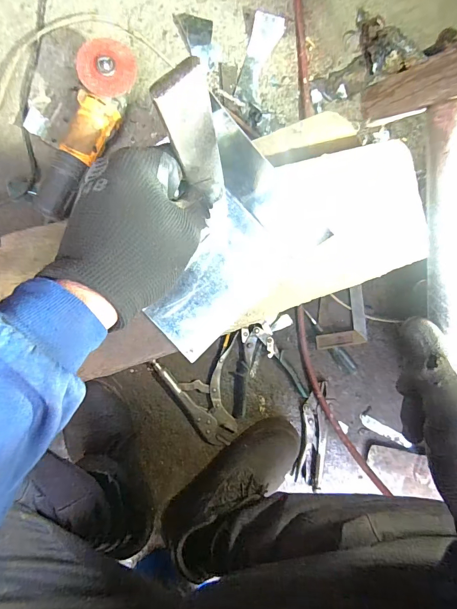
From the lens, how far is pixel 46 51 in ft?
2.050

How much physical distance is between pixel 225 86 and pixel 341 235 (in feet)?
1.474

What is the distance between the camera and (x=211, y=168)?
27.6cm

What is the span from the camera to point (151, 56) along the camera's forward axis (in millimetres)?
650

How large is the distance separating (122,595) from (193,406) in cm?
33.0

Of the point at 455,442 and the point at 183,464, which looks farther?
the point at 183,464

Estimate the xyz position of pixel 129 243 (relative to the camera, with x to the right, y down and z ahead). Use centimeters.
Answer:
(-6.0, -3.7, 21.5)

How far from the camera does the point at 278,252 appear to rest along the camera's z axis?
0.377 m

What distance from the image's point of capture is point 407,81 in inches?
7.79

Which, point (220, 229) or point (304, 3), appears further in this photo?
point (304, 3)

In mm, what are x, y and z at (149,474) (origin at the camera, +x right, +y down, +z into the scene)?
(-149, 322, 639)

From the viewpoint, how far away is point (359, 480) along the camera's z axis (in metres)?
0.701

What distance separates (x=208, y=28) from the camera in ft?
2.155

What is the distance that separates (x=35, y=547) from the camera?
27.0cm

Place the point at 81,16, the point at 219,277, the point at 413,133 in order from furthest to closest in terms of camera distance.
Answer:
the point at 413,133 > the point at 81,16 > the point at 219,277

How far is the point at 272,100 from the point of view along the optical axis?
67.5 cm

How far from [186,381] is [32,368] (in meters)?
0.485

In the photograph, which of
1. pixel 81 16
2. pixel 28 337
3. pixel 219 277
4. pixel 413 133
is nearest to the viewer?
pixel 28 337

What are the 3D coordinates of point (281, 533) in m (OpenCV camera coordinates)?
(0.067, 0.290, 0.423)

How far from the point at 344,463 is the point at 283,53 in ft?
2.670

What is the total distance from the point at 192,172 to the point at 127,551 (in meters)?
0.527

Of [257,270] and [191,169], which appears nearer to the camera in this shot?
[191,169]

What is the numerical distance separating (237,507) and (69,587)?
11.07 inches
